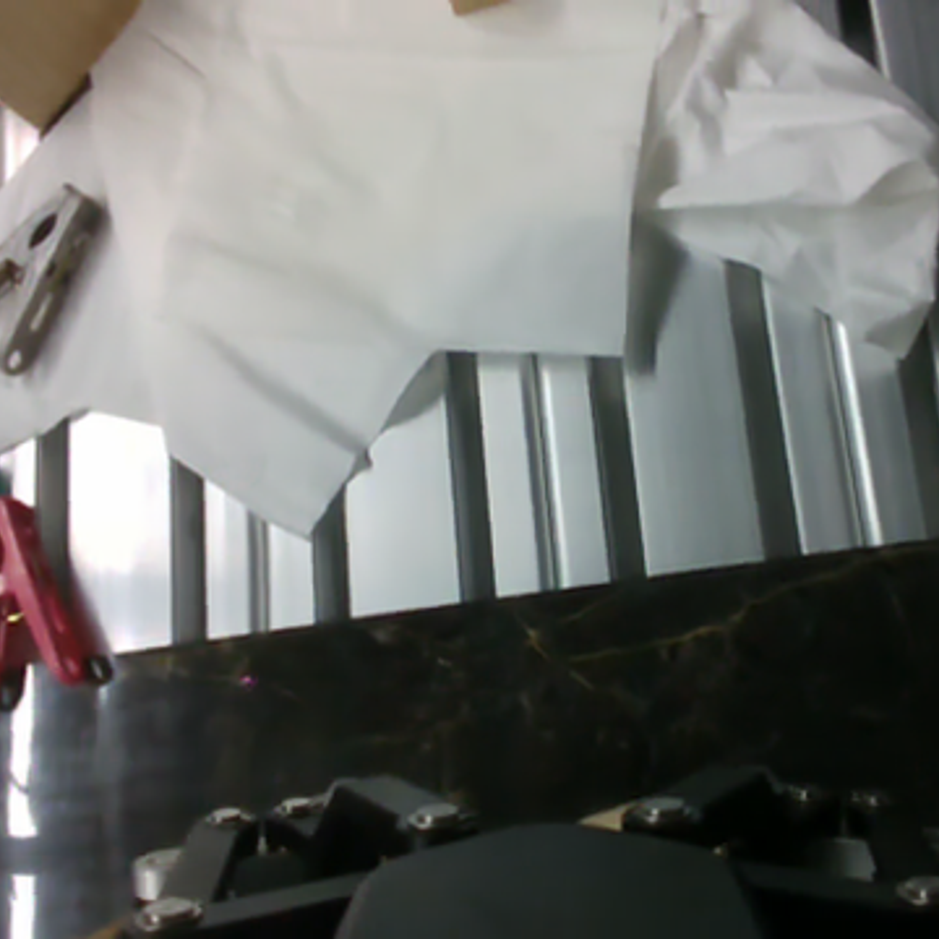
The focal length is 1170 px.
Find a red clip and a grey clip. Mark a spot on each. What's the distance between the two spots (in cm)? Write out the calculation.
Red clip: pixel (16, 603), depth ≈ 32.3 cm
Grey clip: pixel (32, 264), depth ≈ 34.0 cm
Gap in the image plane ≈ 9.5 cm
Depth gap = 34.0 - 32.3 = 1.7 cm
Total distance = √(gap in the image plane² + depth gap²) = √(9.5² + 1.7²) = 9.7 cm
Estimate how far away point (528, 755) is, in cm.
29.8
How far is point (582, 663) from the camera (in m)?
0.301
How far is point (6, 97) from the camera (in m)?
0.348
